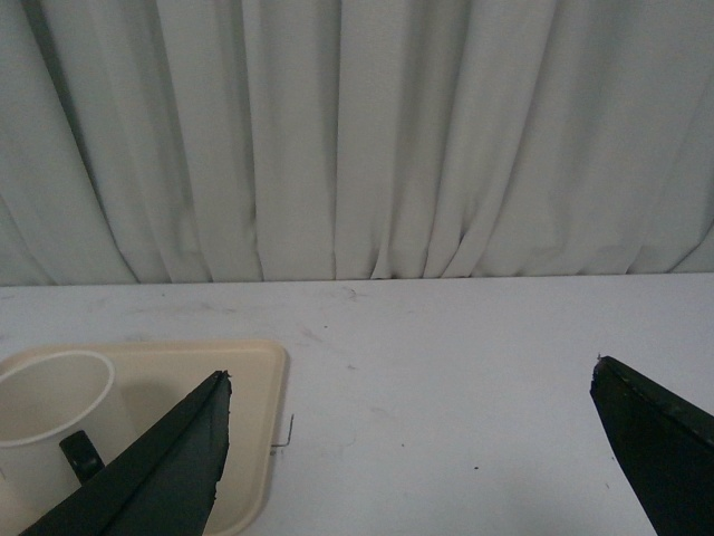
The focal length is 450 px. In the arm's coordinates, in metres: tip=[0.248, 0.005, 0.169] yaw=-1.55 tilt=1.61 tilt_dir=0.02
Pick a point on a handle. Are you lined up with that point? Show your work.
Handle: pixel (80, 452)
Going straight down, the gripper lands: below the image
Error right in the image ≈ -0.190 m
Error up in the image ≈ 0.119 m
Image right, in the arm's axes = (cos(yaw), sin(yaw)) = (cos(-1.55), sin(-1.55)) = (0.021, -1.000)
Image up, in the arm's axes = (-sin(yaw), cos(yaw)) = (1.000, 0.021)
Move = error right * image right + error up * image up = -0.190 * (0.021, -1.000) + 0.119 * (1.000, 0.021) = (0.115, 0.192) m
Goal = tip + move = (0.248, 0.005) + (0.115, 0.192) = (0.363, 0.197) m
Distance to move = sqrt(0.115^2 + 0.192^2) = 0.224 m
Lined up (within 0.02 m)? 0.224 >= 0.02, so no
